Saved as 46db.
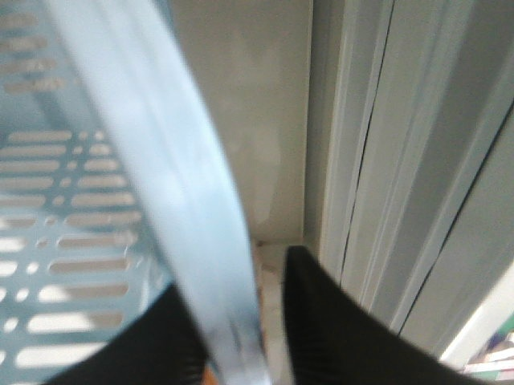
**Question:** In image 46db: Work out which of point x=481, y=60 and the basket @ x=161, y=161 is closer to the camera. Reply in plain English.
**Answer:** Closer: the basket @ x=161, y=161

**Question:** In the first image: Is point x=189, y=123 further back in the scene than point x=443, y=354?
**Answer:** No.

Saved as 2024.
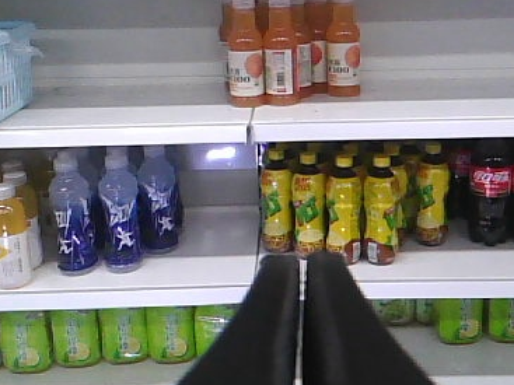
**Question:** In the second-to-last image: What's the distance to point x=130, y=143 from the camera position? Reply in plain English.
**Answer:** 6.2 cm from the camera.

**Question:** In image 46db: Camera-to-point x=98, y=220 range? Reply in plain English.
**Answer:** Estimated at 25.1 cm.

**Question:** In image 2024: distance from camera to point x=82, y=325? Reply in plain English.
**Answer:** Roughly 148.3 cm from the viewpoint.

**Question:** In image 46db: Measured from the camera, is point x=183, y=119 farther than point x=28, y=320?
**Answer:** No.

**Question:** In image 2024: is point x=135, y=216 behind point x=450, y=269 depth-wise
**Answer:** Yes.

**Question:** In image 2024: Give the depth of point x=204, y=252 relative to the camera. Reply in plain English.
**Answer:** Close to 116.3 cm.

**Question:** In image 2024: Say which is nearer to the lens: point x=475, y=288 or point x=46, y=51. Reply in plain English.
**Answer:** Point x=475, y=288 sits closer.

